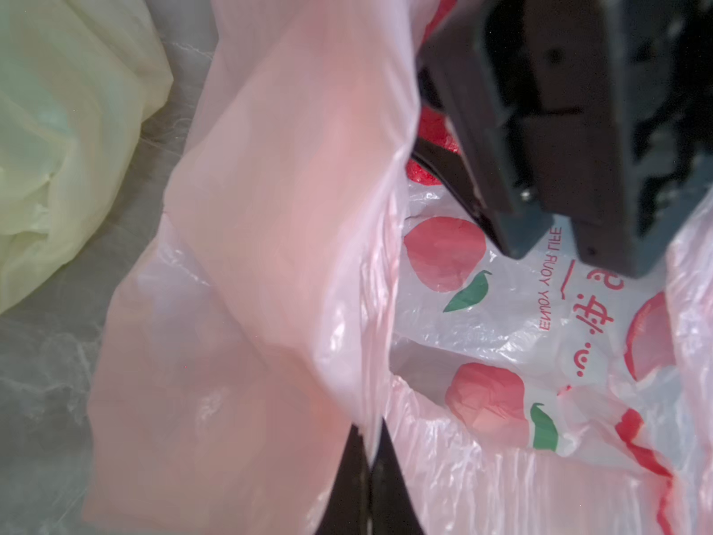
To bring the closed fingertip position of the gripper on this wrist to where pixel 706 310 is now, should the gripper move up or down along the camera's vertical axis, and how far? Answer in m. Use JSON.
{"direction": "up", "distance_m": 0.035}

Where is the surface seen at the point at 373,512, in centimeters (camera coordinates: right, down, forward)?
(0.4, 4.7, 6.2)

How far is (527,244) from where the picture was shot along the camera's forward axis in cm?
10.1

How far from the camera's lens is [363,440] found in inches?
3.14

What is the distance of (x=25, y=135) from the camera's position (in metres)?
0.10

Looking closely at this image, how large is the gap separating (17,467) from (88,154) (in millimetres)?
142

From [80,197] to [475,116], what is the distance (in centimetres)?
14.8

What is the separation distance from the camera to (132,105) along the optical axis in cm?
13.4

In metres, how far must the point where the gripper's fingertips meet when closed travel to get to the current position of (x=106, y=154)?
0.14

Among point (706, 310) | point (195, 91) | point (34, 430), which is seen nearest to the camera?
point (706, 310)

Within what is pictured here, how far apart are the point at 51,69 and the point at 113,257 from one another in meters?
0.09

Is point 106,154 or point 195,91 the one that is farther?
point 195,91

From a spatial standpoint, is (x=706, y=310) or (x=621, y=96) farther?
(x=706, y=310)

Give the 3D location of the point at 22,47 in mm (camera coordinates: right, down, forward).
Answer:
(-102, -63, 95)

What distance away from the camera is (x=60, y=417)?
0.15 meters

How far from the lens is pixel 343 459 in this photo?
7.5 cm

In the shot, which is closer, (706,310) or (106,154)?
(706,310)

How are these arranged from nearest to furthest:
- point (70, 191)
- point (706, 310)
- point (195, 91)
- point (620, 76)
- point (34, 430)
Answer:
point (620, 76) < point (706, 310) < point (70, 191) < point (34, 430) < point (195, 91)

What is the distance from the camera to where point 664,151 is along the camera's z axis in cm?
5.9

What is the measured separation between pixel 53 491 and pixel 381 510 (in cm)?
18.0

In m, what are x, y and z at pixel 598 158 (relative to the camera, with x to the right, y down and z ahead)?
(0.054, -0.023, 0.064)

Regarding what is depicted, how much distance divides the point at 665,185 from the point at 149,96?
190 mm

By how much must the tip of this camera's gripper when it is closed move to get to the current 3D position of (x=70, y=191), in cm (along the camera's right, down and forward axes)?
(-11.4, -7.6, 2.4)

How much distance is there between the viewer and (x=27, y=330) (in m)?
0.15

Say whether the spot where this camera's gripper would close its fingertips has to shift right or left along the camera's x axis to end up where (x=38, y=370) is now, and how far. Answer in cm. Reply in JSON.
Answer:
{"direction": "left", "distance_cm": 15.9}

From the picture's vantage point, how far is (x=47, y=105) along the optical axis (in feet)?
0.34
